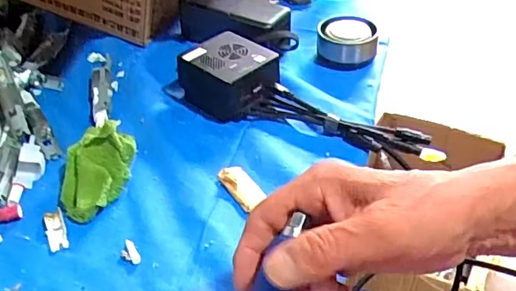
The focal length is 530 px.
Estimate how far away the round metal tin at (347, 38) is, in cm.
60.5
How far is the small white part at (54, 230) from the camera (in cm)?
41.2
